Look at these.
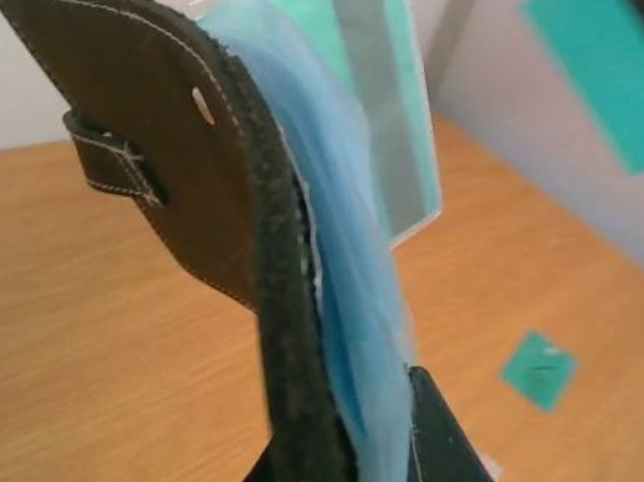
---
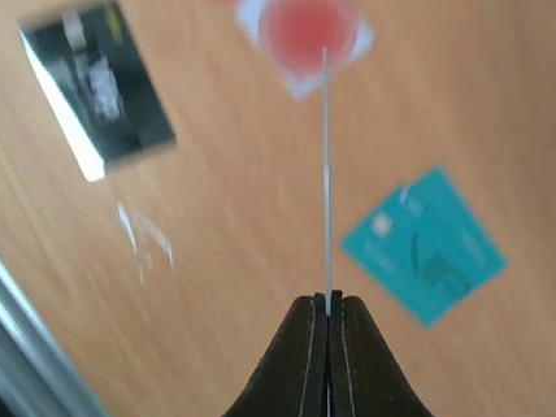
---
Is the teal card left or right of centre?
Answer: right
